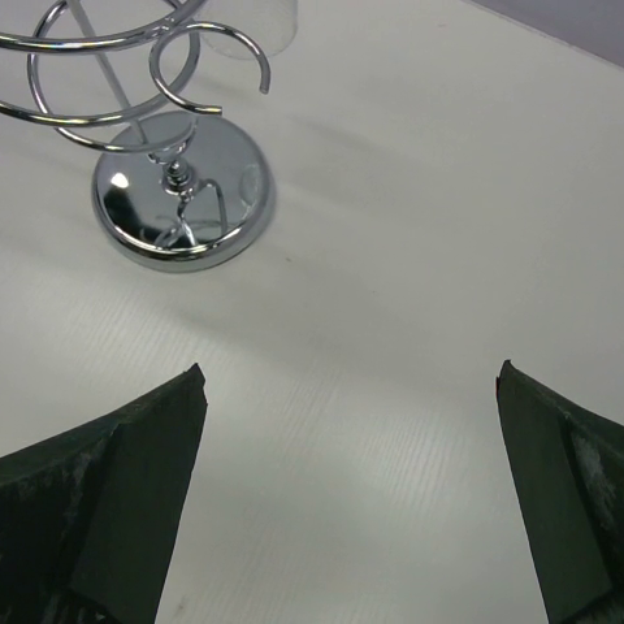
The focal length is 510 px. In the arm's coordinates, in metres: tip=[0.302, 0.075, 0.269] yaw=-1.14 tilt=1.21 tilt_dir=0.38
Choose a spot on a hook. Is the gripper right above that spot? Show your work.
Hook: pixel (202, 109)
Where the gripper would land: (325, 451)
Offset right in the image ≈ -0.058 m
Offset up in the image ≈ 0.114 m
Image right, in the arm's axes = (cos(yaw), sin(yaw)) = (cos(-1.14), sin(-1.14)) = (0.418, -0.909)
Image up, in the arm's axes = (-sin(yaw), cos(yaw)) = (0.909, 0.418)
Move = offset right · image right + offset up · image up = -0.058 · (0.418, -0.909) + 0.114 · (0.909, 0.418) = (0.079, 0.100) m
New position = tip + move = (0.302, 0.075) + (0.079, 0.100) = (0.381, 0.175) m
Distance to move = √(0.079² + 0.100²) = 0.127 m
Lined up (within 0.02 m)? 0.127 ≥ 0.02, so no
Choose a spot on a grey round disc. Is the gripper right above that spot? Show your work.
Grey round disc: pixel (135, 207)
Where the gripper would land: (325, 451)
Offset right in the image ≈ -0.156 m
Offset up in the image ≈ 0.187 m
Image right, in the arm's axes = (cos(yaw), sin(yaw)) = (cos(-1.14), sin(-1.14)) = (0.418, -0.909)
Image up, in the arm's axes = (-sin(yaw), cos(yaw)) = (0.909, 0.418)
Move = offset right · image right + offset up · image up = -0.156 · (0.418, -0.909) + 0.187 · (0.909, 0.418) = (0.105, 0.220) m
New position = tip + move = (0.302, 0.075) + (0.105, 0.220) = (0.407, 0.295) m
Distance to move = √(0.105² + 0.220²) = 0.244 m
Lined up (within 0.02 m)? 0.244 ≥ 0.02, so no
